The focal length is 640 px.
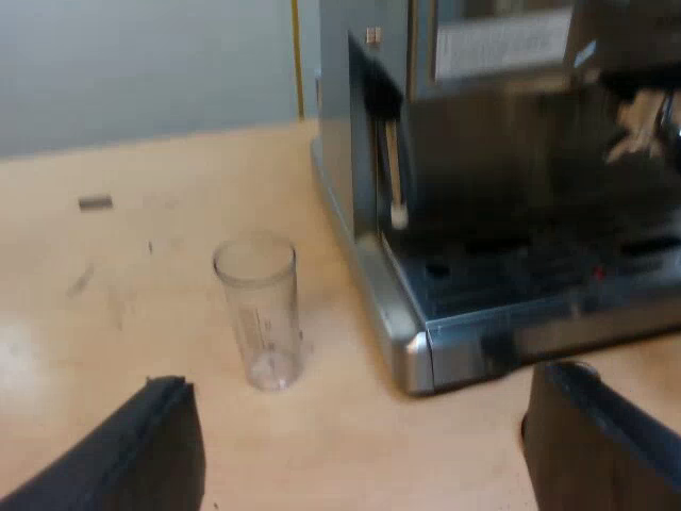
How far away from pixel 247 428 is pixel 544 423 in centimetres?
35.7

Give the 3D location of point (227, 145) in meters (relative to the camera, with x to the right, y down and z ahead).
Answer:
(-0.138, -0.143, 0.733)

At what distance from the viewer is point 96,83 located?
1123 mm

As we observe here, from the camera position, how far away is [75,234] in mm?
615

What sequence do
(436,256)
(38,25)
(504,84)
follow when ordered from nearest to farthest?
(504,84) < (436,256) < (38,25)

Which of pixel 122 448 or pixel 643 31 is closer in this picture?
pixel 122 448

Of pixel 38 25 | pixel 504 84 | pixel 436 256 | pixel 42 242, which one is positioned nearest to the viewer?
pixel 504 84

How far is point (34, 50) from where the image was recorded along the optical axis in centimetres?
107.2

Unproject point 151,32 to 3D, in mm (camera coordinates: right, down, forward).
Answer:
(-330, -401, 1090)

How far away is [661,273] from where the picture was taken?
46.7cm

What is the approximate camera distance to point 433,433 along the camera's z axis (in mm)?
434

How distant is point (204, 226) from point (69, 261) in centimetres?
12.3

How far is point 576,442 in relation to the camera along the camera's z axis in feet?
0.32

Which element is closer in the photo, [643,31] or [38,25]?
[643,31]

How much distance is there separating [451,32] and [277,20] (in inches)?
34.98

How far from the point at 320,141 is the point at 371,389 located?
268mm

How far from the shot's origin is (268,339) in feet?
1.39

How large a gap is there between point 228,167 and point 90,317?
0.24 metres

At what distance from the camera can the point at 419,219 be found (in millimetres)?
515

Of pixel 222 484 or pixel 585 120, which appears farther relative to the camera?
pixel 585 120

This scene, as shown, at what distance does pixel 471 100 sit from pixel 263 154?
31.3cm

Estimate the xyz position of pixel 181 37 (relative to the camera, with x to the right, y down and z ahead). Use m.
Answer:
(-0.285, -0.398, 1.105)

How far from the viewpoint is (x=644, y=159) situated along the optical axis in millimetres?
531
